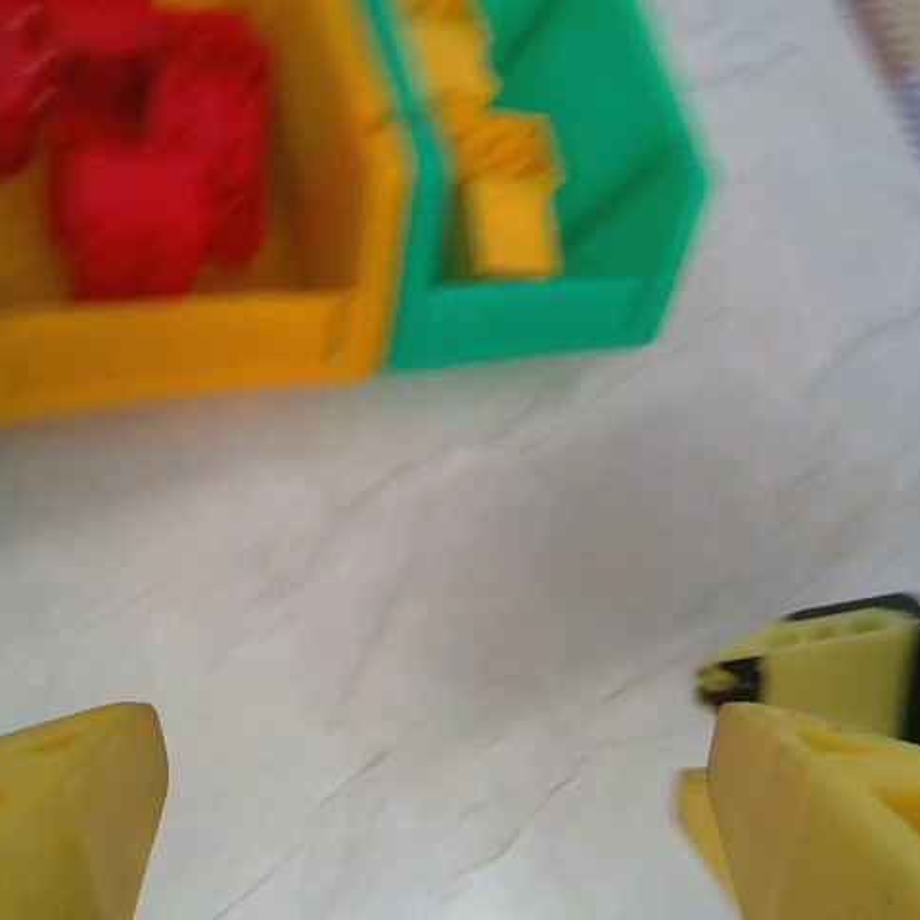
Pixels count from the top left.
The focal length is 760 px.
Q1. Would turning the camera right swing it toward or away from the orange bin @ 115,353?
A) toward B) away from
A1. B

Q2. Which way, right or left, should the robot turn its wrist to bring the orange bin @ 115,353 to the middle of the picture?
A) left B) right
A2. A

